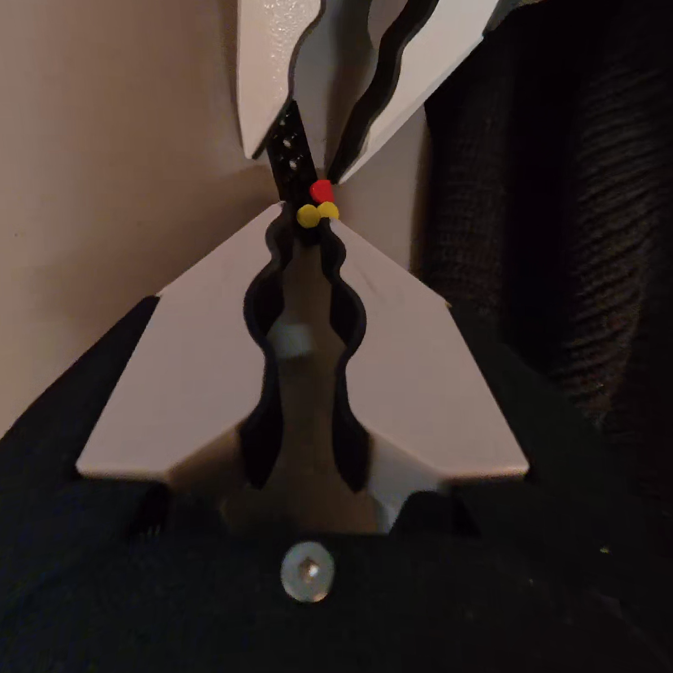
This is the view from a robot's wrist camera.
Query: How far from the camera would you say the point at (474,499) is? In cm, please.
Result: 6.7 centimeters or so.
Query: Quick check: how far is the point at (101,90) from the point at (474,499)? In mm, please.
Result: Somewhere around 137 millimeters.
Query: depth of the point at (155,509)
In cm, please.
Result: The depth is 6.5 centimeters.
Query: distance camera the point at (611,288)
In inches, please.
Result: Looks like 6.4 inches.
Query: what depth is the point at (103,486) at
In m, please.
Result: I'd say 0.065 meters.
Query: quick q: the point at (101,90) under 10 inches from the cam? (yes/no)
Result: Yes.
